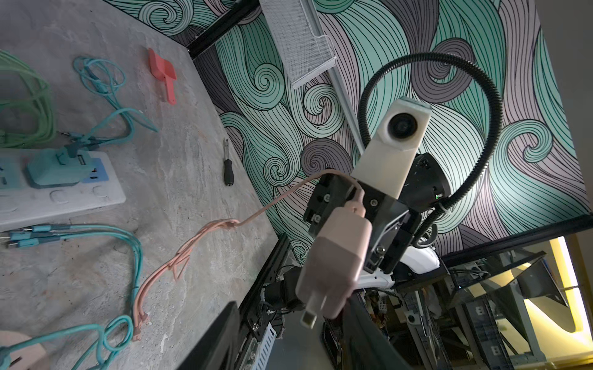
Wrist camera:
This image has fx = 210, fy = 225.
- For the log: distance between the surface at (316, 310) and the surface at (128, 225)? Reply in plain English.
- Measured point to point, the surface at (316, 310) and the surface at (128, 225) are 13.8 in apart.
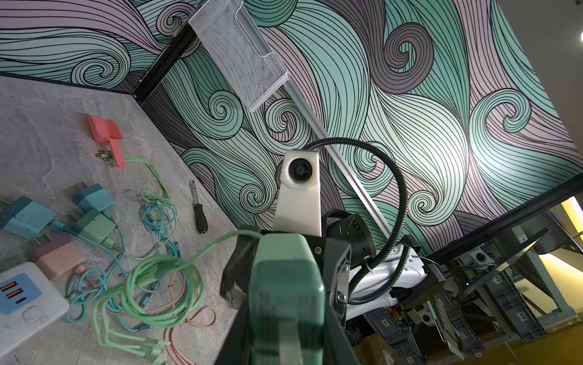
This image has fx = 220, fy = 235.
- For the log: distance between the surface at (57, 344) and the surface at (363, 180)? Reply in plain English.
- Measured point to point, the surface at (57, 344) and the surface at (363, 180) are 29.2 in apart.
